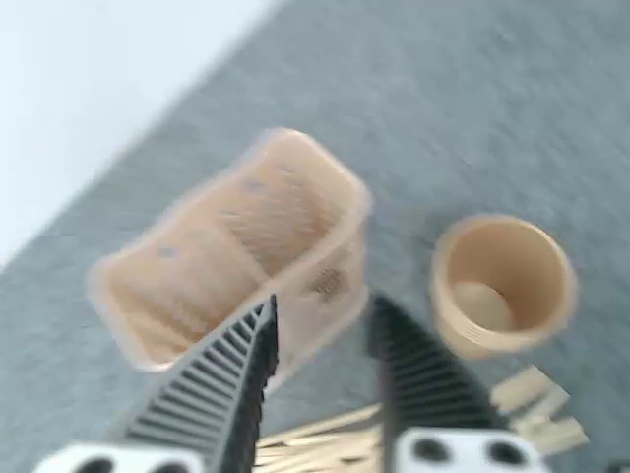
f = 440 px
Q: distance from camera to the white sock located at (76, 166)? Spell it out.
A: Not in frame
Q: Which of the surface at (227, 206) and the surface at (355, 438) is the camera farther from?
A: The surface at (355, 438)
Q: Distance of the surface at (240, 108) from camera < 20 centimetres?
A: Nope
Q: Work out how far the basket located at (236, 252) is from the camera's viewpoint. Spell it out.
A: Thirty-one centimetres
